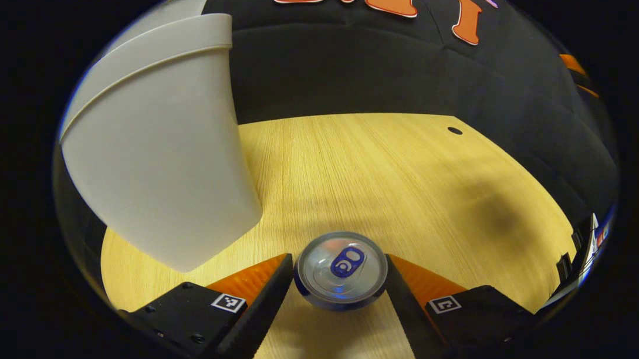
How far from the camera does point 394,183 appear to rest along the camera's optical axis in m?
0.296

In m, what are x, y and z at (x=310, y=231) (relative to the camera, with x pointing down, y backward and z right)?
(0.076, -0.235, -0.013)

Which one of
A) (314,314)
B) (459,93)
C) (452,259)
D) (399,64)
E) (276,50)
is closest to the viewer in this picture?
(314,314)

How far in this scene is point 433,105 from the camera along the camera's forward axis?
1.728ft

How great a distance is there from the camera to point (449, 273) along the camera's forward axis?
16.4 cm

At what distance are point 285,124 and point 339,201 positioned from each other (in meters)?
0.311

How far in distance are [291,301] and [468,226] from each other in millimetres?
274

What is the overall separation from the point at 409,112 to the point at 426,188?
40.1cm

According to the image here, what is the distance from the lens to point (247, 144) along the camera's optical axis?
0.411 metres

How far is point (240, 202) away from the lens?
21.5 cm

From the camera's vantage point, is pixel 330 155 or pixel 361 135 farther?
pixel 361 135

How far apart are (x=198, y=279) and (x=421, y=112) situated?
763 mm

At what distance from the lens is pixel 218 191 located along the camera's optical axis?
18.6cm

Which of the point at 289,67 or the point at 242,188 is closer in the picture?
the point at 242,188

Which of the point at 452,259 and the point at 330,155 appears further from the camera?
the point at 330,155

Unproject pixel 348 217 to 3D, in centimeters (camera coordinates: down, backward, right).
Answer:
(5.9, -25.0, 4.0)

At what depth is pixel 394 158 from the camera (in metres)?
0.351

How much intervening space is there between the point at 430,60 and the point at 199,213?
0.670 metres

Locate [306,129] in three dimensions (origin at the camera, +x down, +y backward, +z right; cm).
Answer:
(-14.1, -45.1, -3.4)

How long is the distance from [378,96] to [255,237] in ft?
1.700

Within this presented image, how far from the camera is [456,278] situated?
156 mm

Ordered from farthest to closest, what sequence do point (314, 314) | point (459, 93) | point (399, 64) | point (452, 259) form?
point (459, 93) → point (399, 64) → point (452, 259) → point (314, 314)

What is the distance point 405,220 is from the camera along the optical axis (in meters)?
0.237
